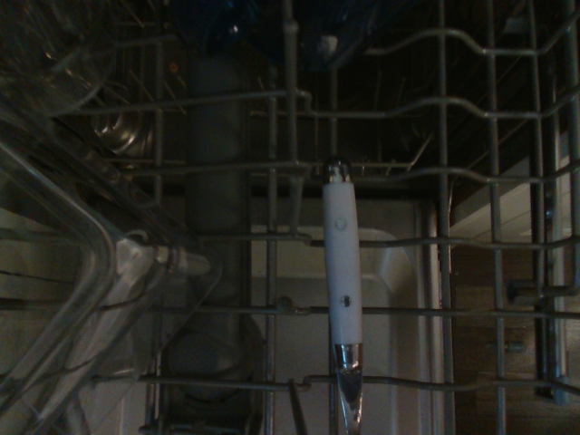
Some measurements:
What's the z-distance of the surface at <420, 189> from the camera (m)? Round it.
about 0.64 meters
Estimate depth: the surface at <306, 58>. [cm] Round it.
about 22 centimeters
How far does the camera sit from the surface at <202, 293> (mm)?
about 241 millimeters
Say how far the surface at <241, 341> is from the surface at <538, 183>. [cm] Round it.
about 17 centimeters
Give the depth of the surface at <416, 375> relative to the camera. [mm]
about 592 millimeters
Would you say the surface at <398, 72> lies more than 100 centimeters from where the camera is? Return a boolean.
false
